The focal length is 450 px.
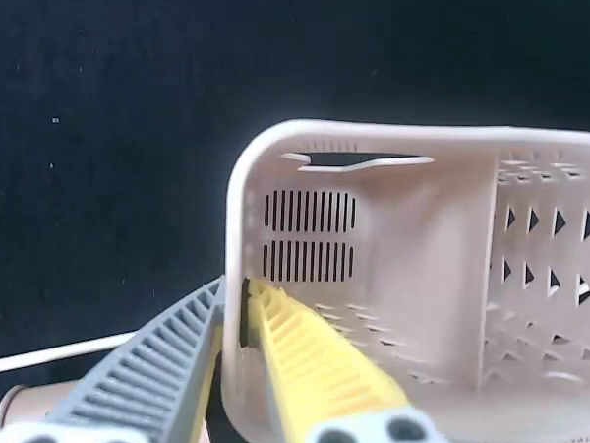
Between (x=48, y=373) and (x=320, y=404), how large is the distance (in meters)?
0.23

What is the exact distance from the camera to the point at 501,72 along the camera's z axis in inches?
10.59

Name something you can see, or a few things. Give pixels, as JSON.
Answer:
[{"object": "basket", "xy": [417, 276]}]

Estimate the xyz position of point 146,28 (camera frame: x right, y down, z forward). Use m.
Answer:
(-0.083, -0.108, 0.248)

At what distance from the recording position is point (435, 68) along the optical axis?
0.27 metres

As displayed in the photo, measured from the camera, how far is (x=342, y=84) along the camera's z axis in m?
0.26

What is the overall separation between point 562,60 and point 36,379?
358mm

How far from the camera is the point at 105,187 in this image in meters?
0.25

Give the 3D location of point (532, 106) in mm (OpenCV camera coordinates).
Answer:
(141, -68, 272)

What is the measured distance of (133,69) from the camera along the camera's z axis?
24.8 centimetres

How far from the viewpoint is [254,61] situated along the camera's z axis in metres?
0.25

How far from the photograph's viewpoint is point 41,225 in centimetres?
24.5

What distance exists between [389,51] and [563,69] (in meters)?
0.11

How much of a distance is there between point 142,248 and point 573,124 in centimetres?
26.5

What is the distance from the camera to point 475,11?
265mm
